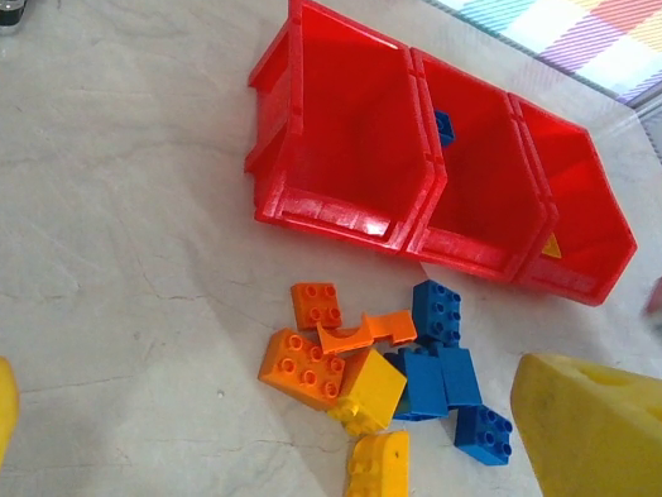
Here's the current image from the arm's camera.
**Across the image, toward the yellow cube seen at [372, 388], which way does the blue brick seen at [484, 430] need to go? Left or right?**
left

**Quick check: is the blue brick seen at [484, 430] more than 5cm wide?**
Nope

**Would the robot find the yellow cube seen at [372, 388] narrow enough for its fingers, which open to 5.9cm?**
Yep

